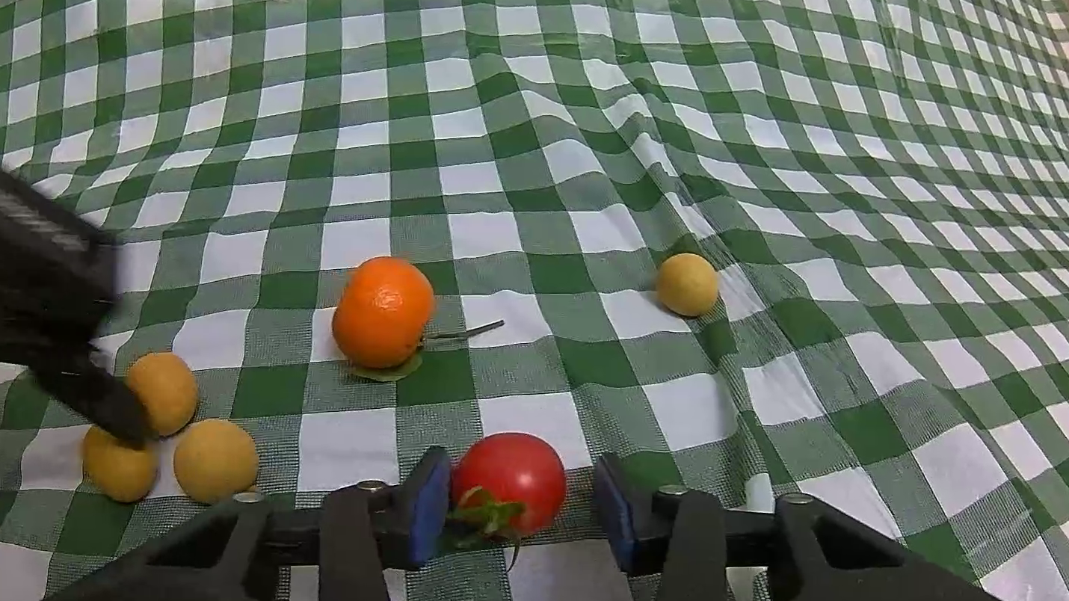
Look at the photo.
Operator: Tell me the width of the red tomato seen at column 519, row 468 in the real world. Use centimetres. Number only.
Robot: 2.7
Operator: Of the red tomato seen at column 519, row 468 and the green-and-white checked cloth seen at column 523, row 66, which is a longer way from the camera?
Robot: green-and-white checked cloth
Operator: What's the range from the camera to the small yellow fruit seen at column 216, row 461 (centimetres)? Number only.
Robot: 14.1
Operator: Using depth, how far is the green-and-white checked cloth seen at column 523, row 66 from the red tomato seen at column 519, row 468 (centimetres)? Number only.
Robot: 33.1
